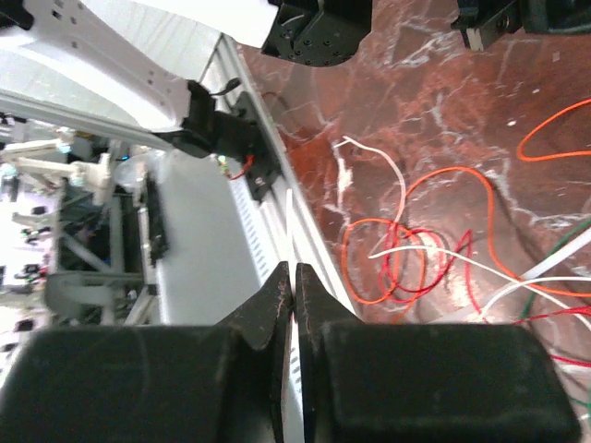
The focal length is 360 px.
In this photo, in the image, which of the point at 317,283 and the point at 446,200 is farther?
the point at 446,200

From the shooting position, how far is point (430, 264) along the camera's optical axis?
29.8 cm

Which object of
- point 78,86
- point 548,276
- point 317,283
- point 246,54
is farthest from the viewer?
point 78,86

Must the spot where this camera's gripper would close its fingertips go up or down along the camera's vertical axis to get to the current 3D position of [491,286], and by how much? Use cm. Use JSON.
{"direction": "down", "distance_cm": 2.7}

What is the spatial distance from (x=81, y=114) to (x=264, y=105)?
0.44 metres

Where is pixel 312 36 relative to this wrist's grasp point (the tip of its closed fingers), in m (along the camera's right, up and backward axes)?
(0.015, 0.140, -0.085)

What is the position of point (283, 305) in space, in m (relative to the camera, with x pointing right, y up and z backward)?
(-0.004, -0.021, -0.095)

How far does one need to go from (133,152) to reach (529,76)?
1063 millimetres

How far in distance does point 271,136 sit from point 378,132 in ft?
0.65

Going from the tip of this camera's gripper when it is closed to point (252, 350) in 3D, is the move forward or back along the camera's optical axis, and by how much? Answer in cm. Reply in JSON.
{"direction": "back", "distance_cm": 10.6}

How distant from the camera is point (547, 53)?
248 millimetres

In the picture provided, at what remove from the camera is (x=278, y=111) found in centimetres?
51.7

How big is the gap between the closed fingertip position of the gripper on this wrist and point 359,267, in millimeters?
222

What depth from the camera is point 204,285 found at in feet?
2.05

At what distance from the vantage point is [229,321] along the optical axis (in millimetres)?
82

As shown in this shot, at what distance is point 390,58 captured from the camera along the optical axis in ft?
1.19

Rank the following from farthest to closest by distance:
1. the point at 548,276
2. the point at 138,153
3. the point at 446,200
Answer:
the point at 138,153, the point at 446,200, the point at 548,276

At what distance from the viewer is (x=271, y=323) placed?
8.1 centimetres

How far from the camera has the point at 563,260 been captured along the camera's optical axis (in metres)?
0.23

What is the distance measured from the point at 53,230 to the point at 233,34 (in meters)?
3.41

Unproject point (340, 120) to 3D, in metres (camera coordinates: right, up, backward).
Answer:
(0.048, 0.118, -0.409)

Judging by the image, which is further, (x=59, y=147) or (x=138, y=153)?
(x=59, y=147)

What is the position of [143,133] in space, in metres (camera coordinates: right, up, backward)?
(-0.348, 0.206, -0.812)

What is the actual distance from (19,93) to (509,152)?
820 mm

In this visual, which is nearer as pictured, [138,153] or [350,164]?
[350,164]

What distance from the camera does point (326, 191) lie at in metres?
0.41

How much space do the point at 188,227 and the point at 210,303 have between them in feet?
0.60
